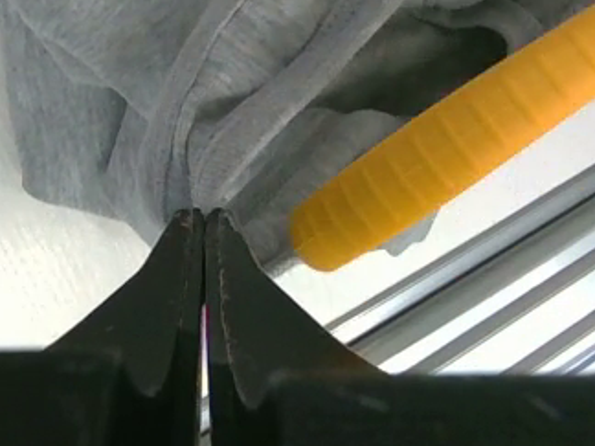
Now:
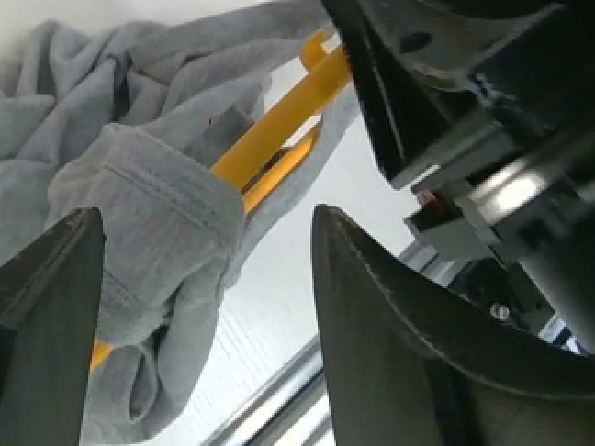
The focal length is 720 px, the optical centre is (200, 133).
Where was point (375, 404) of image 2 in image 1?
on the gripper
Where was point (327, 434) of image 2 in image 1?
[515, 311]
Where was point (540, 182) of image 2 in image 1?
out of view
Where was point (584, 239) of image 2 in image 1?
out of view
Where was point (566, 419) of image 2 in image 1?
on the gripper
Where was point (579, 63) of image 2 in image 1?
out of view
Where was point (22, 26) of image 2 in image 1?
out of view
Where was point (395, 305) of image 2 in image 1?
on the gripper
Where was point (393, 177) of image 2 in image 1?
out of view
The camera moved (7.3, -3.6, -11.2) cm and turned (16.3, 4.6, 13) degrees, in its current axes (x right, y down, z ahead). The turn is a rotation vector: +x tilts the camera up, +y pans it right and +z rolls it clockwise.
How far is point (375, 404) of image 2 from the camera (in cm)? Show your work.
In image 1: it moves with the camera, so can't triangulate
Depth by eye ≈ 9.4 cm
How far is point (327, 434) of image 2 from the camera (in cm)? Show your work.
In image 1: (515, 311)
Lens distortion: small
Without the rotation = (515, 311) rotated by (-16.3, -4.6, -13) degrees = (534, 460)
Parallax in x = 534 - 327 = 207 px
Pixels from centre = 534 - 200 = 334 px
Depth = (focal length × move right - pixels from centre × move ahead) / parallax = (720 × 7.3 - 334 × (-11.2)) / 207 = (5256 - (-3740.8)) / 207 = 8996.8 / 207 = 43.5 cm
